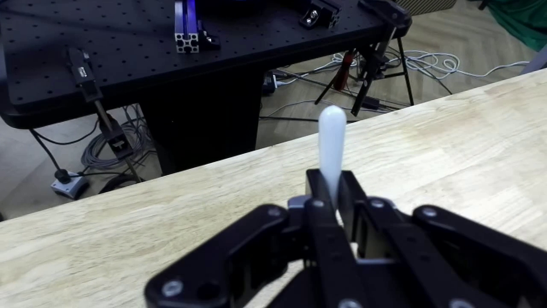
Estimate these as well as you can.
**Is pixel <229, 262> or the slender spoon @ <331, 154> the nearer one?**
It's pixel <229, 262>.

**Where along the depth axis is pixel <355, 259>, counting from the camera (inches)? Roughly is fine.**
Pixel <355, 259> sits about 3 in away.

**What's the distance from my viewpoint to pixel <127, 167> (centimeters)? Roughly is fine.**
120 cm or so.

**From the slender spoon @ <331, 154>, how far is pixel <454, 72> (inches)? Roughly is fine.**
roughly 81 in

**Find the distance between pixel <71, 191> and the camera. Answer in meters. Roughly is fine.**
I'd say 1.06 m.

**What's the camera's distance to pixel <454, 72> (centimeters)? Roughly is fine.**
186 cm from the camera.

